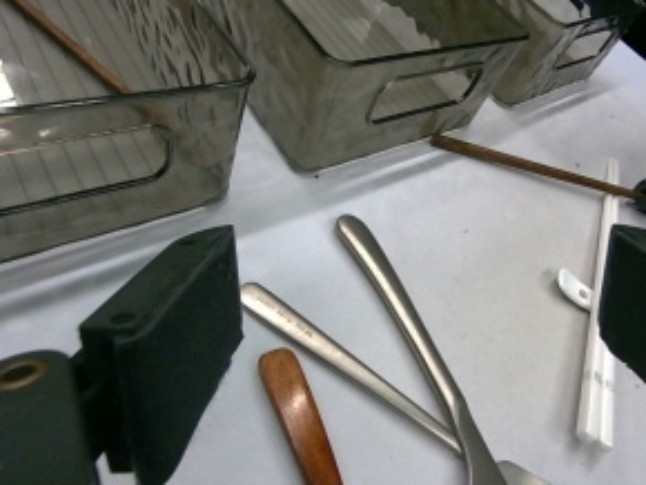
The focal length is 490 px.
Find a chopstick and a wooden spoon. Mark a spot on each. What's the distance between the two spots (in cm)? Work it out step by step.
Chopstick: at (439, 141), depth ≈ 32.0 cm
Wooden spoon: at (279, 368), depth ≈ 19.4 cm
Difference in the image plane ≈ 13.7 cm
Depth difference = 32.0 − 19.4 = 12.6 cm
Distance = √(difference in the image plane² + depth difference²) = √(13.7² + 12.6²) = 18.6 cm
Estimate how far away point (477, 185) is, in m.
0.315
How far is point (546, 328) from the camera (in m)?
0.263
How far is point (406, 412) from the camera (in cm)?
20.5
